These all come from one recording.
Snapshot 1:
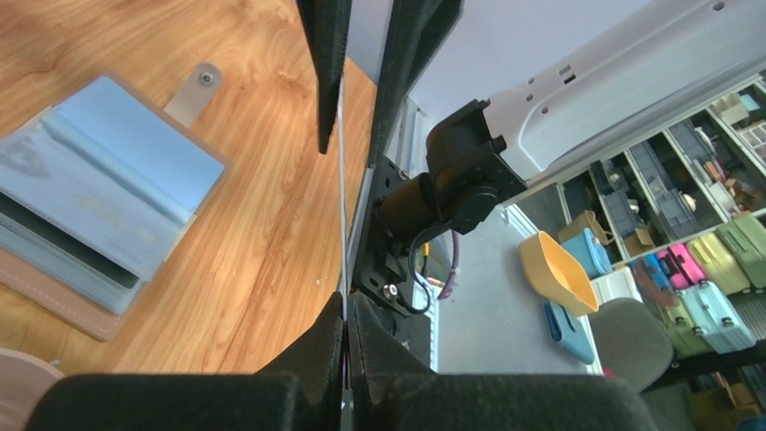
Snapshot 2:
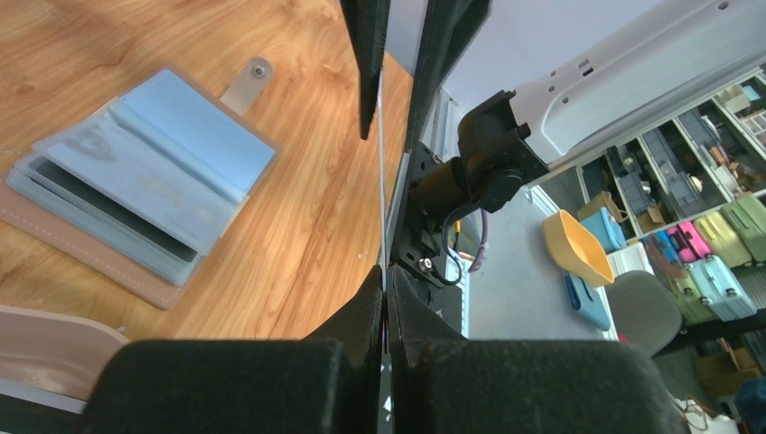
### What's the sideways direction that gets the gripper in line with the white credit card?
left

